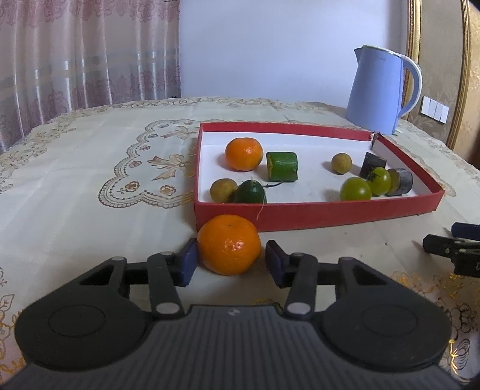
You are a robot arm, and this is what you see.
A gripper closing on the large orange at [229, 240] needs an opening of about 0.041 m.
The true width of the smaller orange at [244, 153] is 0.044 m.
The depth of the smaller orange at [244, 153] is 0.247 m.
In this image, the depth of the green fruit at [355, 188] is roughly 0.194 m.
